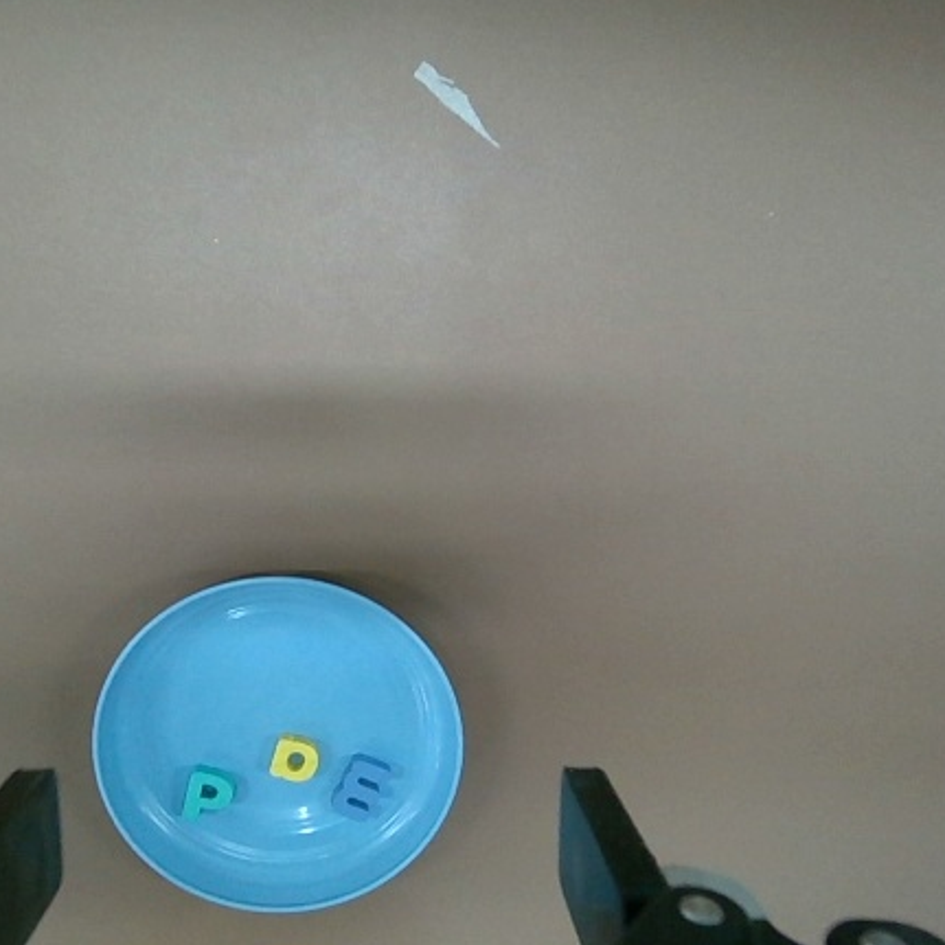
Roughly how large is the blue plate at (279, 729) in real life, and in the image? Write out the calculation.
True size ≈ 19.6 cm
Edges: (95, 744), (461, 744)
Apparent size = 461 - 95 = 366 px
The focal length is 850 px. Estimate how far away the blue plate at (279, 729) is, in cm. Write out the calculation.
Depth = focal length · true size / apparent size = 850 · 19.6 / 366 = 45.5 cm
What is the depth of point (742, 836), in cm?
50.1
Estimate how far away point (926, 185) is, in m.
0.432
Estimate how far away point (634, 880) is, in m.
0.114
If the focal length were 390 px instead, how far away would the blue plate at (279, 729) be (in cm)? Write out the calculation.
Depth = focal length · true size / apparent size = 390 · 19.6 / 366 = 20.9 cm
